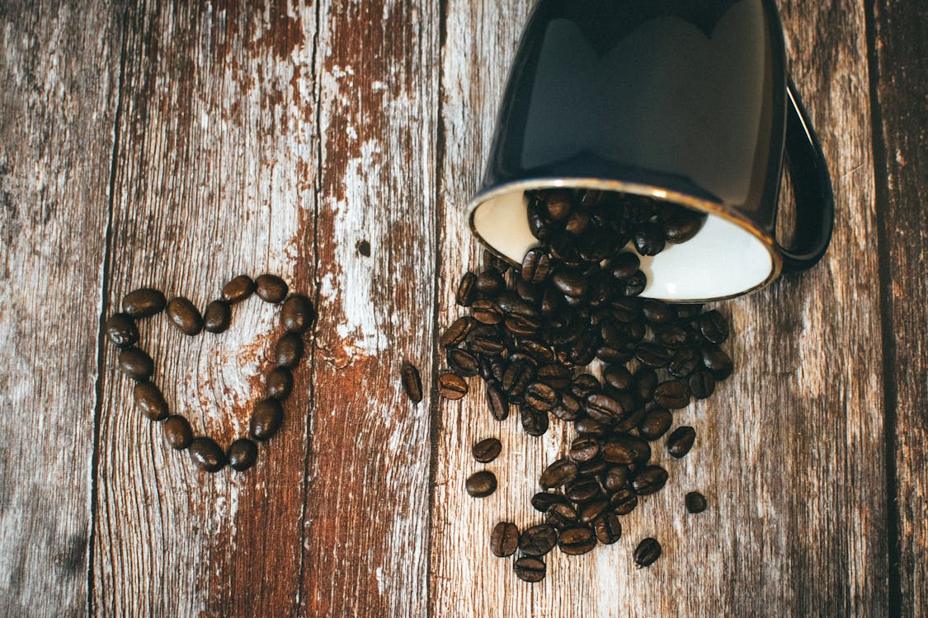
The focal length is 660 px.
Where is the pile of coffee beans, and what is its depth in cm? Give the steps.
Pixel: (574, 336)
Endpoints: (577, 553), (594, 192)
Span in pixels = √((594 - 577)² + (553 - 192)²) = 361 px
Physical span ≈ 11.7 cm
Depth = focal length × physical span / span in pixels = 660 × 11.7 / 361 = 21.4 cm
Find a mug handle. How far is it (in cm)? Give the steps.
Pixel: (807, 189)
Endpoints: (792, 78), (812, 265)
Span in pixels = √((812 - 792)² + (265 - 78)²) = 188 px
Physical span ≈ 5.5 cm
Depth = focal length × physical span / span in pixels = 660 × 5.5 / 188 = 19.3 cm
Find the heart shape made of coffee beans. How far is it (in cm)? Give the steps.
Pixel: (214, 322)
Endpoints: (119, 362), (299, 362)
Span in pixels = 299 - 119 = 180 px
Physical span ≈ 6.0 cm
Depth = focal length × physical span / span in pixels = 660 × 6.0 / 180 = 22.0 cm
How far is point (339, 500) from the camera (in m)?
0.22
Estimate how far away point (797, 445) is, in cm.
22.4
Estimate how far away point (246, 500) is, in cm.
21.9
